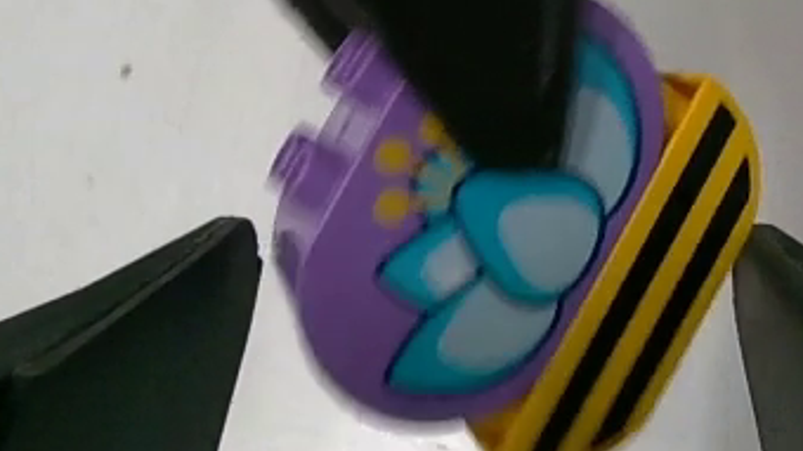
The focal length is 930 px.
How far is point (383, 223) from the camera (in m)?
0.117
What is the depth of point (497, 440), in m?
0.129
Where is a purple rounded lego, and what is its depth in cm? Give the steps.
Location: (438, 272)
Endpoints: (330, 120), (596, 268)
Span in the image = sqrt((596 - 330)^2 + (268 - 120)^2) = 304 px
True span ≈ 4.0 cm
Depth = focal length * true span / span in the image = 930 * 4.0 / 304 = 12.2 cm
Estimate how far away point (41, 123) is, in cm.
45.4
